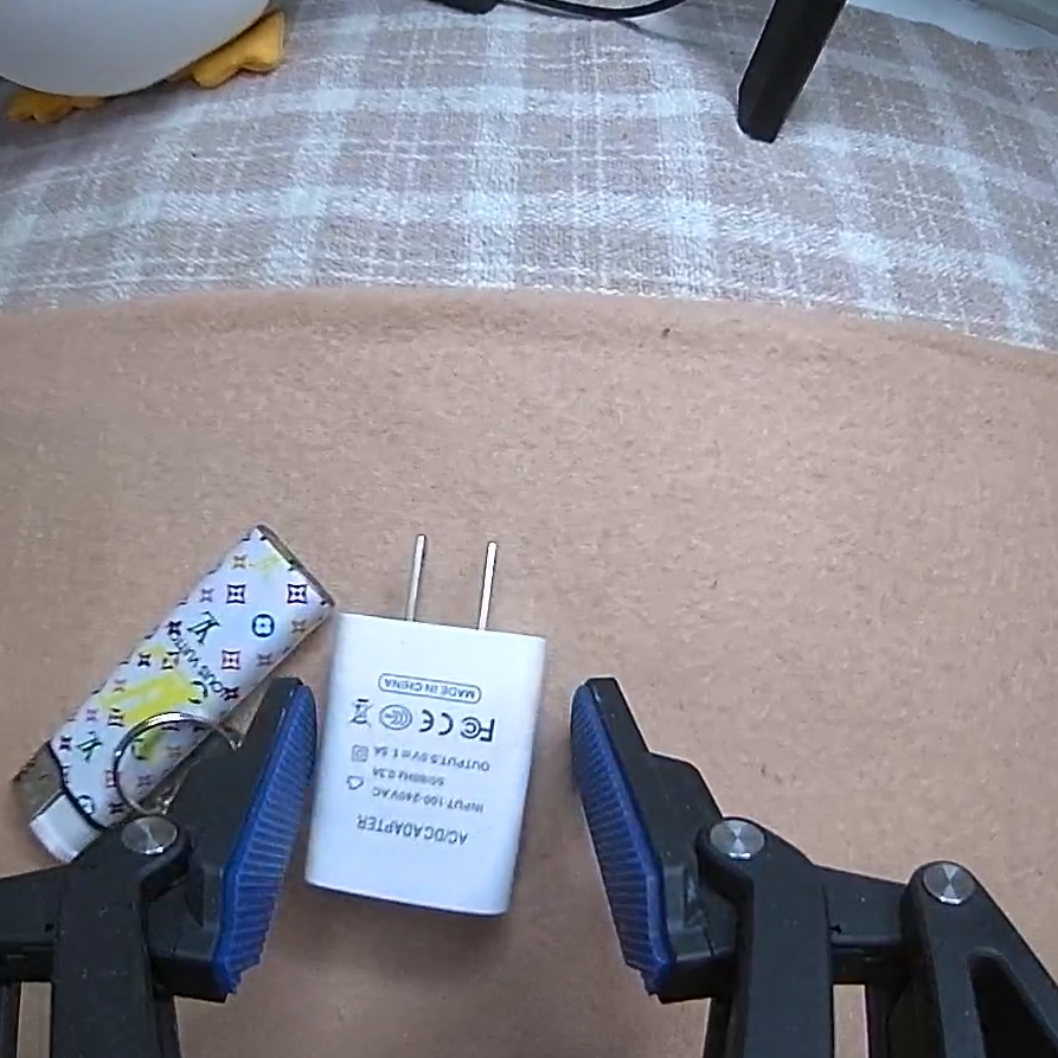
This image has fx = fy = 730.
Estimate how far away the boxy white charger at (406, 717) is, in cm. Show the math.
Actual size ≈ 3.3 cm
Edges: (325, 707), (533, 735)
Size in the image = sqrt((533 - 325)^2 + (735 - 707)^2) = 210 px
Distance = focal length * actual size / size in the image = 730 * 3.3 / 210 = 11.5 cm
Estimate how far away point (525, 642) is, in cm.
11.5
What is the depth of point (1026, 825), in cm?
11.1
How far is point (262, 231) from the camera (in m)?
0.174
